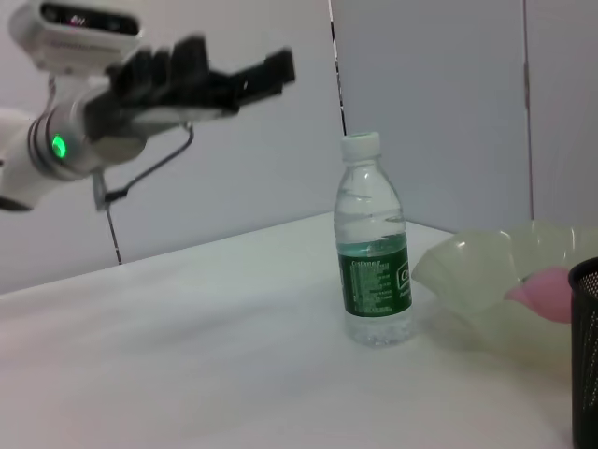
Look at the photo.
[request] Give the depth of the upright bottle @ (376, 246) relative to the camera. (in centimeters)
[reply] 45.0
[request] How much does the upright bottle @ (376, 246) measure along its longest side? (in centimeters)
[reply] 17.7
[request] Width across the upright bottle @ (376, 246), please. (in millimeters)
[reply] 57
